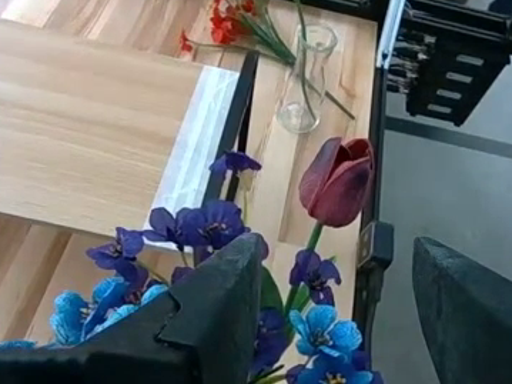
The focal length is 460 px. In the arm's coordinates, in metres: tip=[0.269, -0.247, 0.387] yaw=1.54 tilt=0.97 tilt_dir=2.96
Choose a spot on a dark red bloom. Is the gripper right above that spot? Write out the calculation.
Dark red bloom: at (337, 183)
Spot straight below the gripper: below the picture
Error right in the picture ≈ 0.024 m
Error up in the picture ≈ 0.079 m
Picture right, in the arm's axes = (cos(yaw), sin(yaw)) = (cos(1.54), sin(1.54)) = (0.031, 1.000)
Picture up, in the arm's axes = (-sin(yaw), cos(yaw)) = (-1.000, 0.031)
Move = error right × picture right + error up × picture up = 0.024 × (0.031, 1.000) + 0.079 × (-1.000, 0.031) = (-0.078, 0.026) m
New position = tip + move = (0.269, -0.247) + (-0.078, 0.026) = (0.191, -0.221) m
Length of the move = √((-0.078)² + 0.026²) = 0.082 m
Lined up (within 0.02 m)? 0.082 ≥ 0.02, so no
